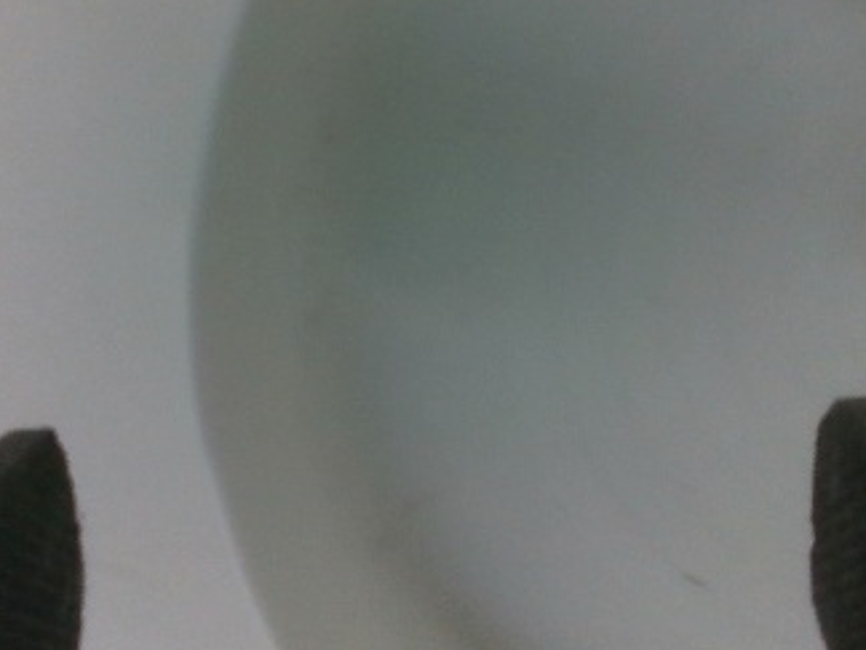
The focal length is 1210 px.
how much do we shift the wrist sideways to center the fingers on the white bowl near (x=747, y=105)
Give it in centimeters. right 3.6 cm
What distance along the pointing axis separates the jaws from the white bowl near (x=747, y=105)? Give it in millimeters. roughly 44 mm
